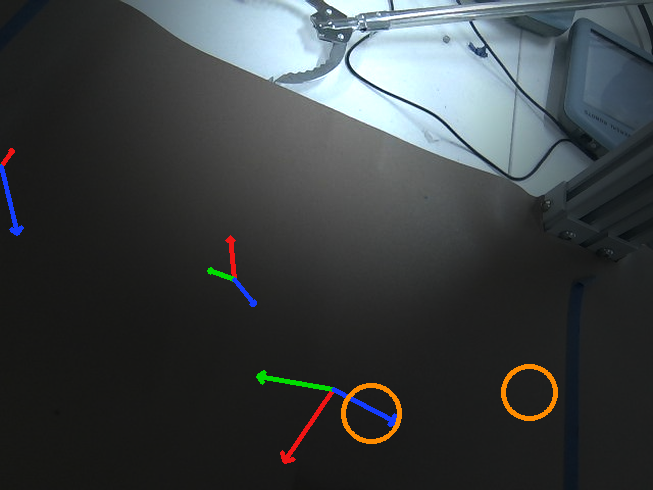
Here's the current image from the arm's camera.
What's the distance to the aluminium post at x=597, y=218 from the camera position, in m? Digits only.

0.319

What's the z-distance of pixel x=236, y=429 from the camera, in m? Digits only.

0.230

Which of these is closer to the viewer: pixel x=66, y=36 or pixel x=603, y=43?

pixel x=66, y=36

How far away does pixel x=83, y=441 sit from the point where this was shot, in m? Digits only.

0.209

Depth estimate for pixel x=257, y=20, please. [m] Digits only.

0.497

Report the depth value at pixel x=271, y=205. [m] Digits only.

0.287

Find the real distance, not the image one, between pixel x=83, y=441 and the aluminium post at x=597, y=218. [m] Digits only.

0.327

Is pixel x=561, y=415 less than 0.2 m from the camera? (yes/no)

No.

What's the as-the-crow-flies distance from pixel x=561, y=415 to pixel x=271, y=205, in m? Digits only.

0.217

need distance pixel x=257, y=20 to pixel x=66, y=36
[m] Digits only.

0.246

